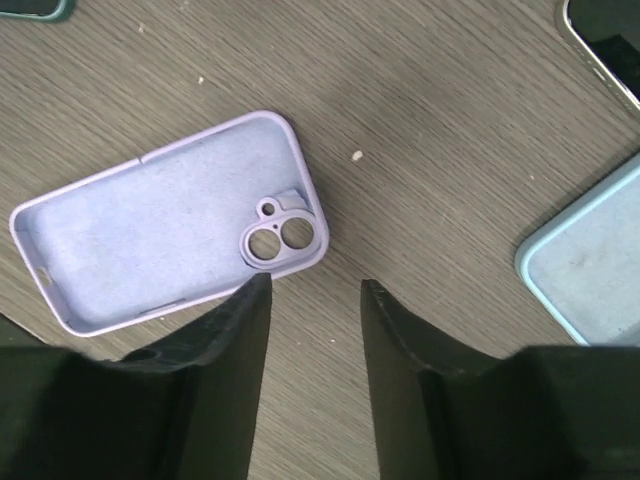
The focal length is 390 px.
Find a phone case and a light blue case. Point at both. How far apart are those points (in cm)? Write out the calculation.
Phone case: at (143, 240), depth ≈ 19.9 cm
Light blue case: at (578, 264), depth ≈ 18.5 cm
Gap in the image plane ≈ 21.4 cm
Depth gap = 19.9 − 18.5 = 1.4 cm
Distance = √(gap in the image plane² + depth gap²) = √(21.4² + 1.4²) = 21.4 cm
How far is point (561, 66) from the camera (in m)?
0.168
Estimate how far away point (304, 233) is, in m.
0.195
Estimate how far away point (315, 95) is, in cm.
17.8
